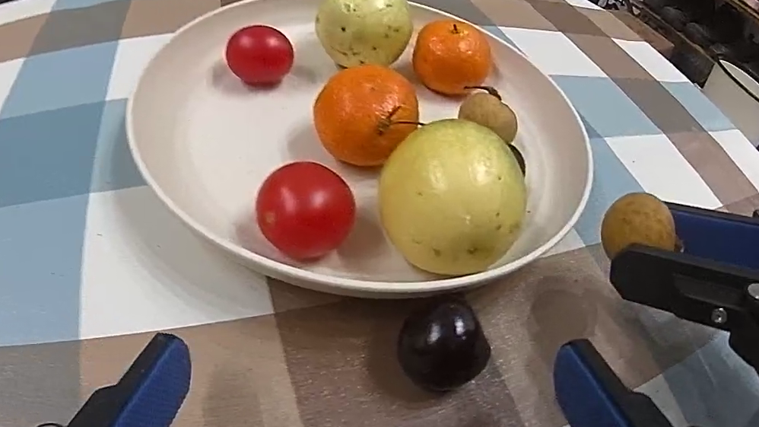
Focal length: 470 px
### Before I do anything, I need to know how wide the dark purple round fruit near <444, 349> is. Give it in inches.
1.0 inches

### How broad is the red tomato near <305, 205> in inches?
1.2 inches

### Work out how far the dark purple round fruit near <444, 349> is from the brown fruit near <639, 219>. Give it in inches.
3.0 inches

### Given the brown fruit near <639, 219> and the white plate near <208, 136>, return the one closer to the camera.
The brown fruit

